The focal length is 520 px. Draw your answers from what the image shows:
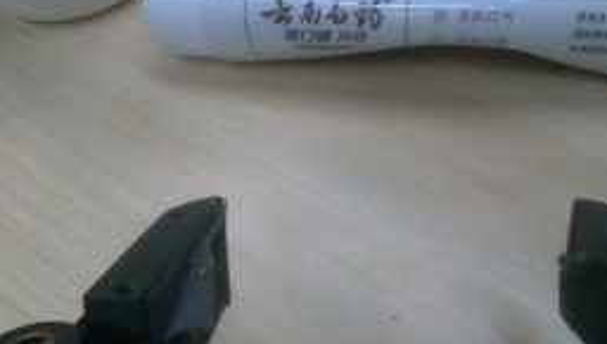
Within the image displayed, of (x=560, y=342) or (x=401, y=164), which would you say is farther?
(x=401, y=164)

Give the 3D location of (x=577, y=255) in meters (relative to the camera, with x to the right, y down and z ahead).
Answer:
(0.049, 0.015, 0.087)

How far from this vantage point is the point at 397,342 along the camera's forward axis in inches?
4.66

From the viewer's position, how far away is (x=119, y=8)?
0.622 ft

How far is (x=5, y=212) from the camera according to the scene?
150mm

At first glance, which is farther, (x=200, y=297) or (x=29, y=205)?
(x=29, y=205)

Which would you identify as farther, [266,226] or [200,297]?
[266,226]

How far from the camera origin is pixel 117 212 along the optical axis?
0.478ft

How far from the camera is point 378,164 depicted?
14.4 cm

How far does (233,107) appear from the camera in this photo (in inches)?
6.32

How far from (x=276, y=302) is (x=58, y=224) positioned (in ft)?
0.215

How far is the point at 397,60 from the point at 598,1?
0.059 meters

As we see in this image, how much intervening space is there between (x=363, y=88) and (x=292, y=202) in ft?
0.144

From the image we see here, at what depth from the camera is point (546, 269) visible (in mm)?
123

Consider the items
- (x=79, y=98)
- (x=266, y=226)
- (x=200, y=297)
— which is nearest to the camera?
(x=200, y=297)

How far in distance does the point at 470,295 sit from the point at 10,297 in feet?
0.381

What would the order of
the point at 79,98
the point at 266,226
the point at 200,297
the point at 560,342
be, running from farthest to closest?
the point at 79,98 → the point at 266,226 → the point at 560,342 → the point at 200,297

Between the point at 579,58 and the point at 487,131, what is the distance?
0.102ft

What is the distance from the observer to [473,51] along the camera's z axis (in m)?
0.162

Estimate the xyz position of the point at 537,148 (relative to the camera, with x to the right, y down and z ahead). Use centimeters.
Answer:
(6.6, -0.7, 14.1)

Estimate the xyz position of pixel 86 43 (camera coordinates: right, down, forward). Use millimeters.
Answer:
(-72, -43, 182)

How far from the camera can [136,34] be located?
0.596 feet

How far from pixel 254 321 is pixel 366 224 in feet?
0.123
